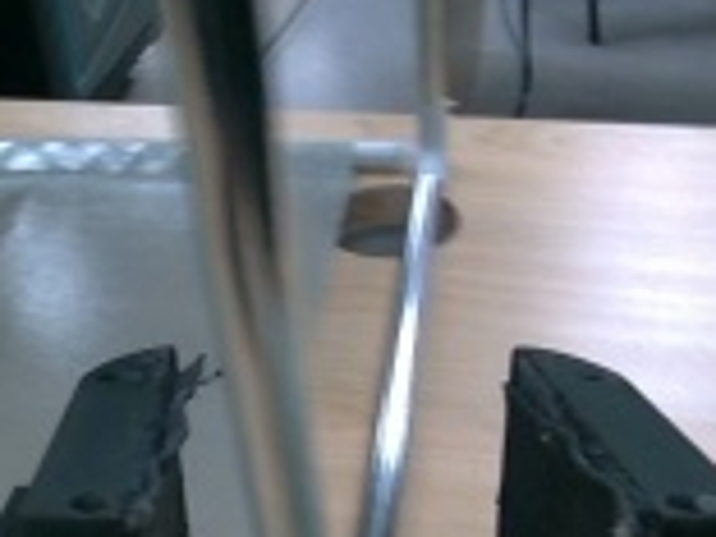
what depth is the surface at column 208, row 465 at
In cm, please.
Answer: 26.1 cm
Checking: how far is the surface at column 139, row 341 from my camera right now in cm?
Answer: 30.8 cm
Okay, the surface at column 48, row 240 versus the surface at column 401, row 424: which one's closer to the camera?
Answer: The surface at column 401, row 424
Taking depth into account, what's the distance between the surface at column 497, row 254 and the surface at column 34, row 245 in cm?
Answer: 16.6 cm
Camera-to-surface at column 314, row 369 range in cm?
Answer: 29.4 cm
